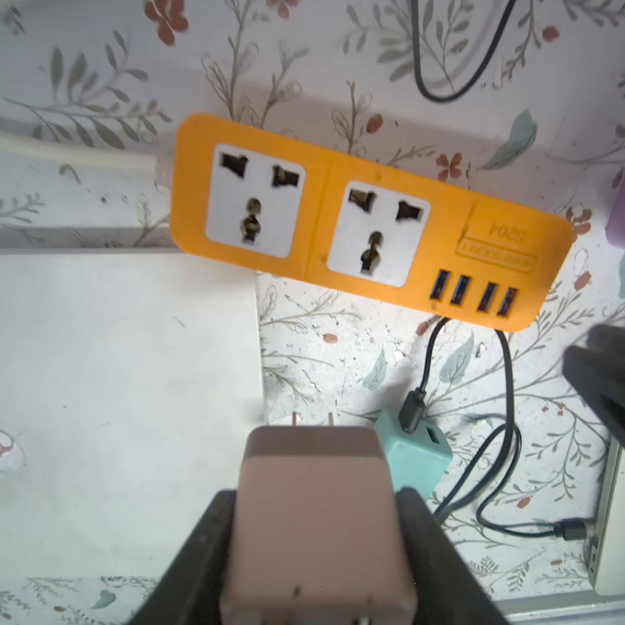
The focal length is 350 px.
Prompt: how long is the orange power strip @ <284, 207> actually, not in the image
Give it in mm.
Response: 150

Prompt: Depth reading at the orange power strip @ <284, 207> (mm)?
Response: 130

